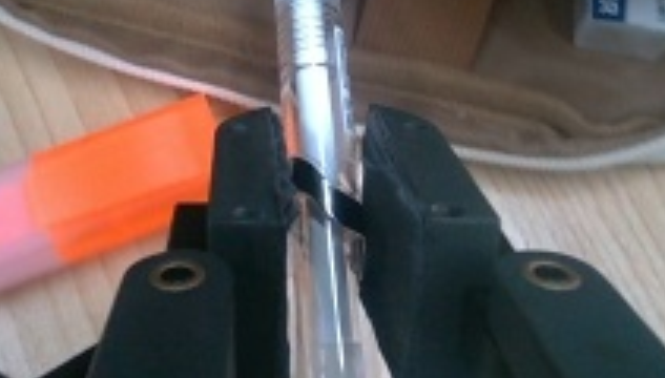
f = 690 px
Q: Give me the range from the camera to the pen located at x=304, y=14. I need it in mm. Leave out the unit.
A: 98
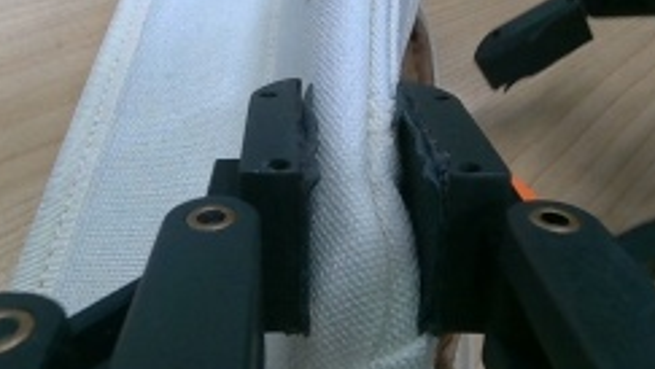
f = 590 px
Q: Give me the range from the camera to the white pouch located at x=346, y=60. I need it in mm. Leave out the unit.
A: 117
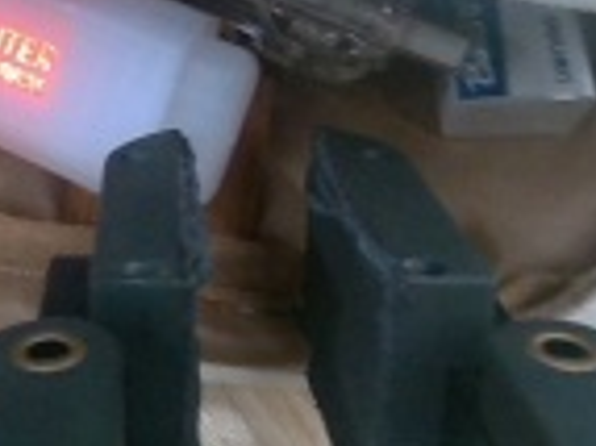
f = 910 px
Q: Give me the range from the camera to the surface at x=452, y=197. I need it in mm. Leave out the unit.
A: 123
